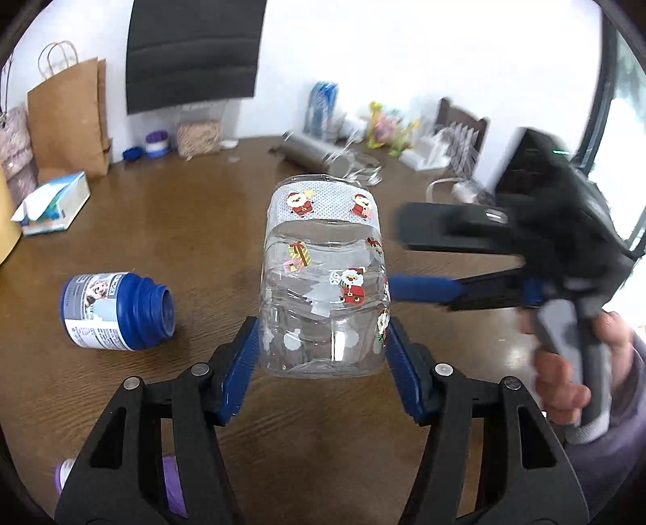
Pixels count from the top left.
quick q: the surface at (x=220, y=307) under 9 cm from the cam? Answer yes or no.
no
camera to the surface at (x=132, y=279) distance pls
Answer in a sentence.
The surface at (x=132, y=279) has a depth from the camera of 14.7 cm.
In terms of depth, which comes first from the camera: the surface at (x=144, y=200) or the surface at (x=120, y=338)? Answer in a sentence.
Between the surface at (x=120, y=338) and the surface at (x=144, y=200), the nearer to the camera turns out to be the surface at (x=120, y=338).
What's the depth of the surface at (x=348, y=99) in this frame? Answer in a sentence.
The camera is separated from the surface at (x=348, y=99) by 63.6 cm.
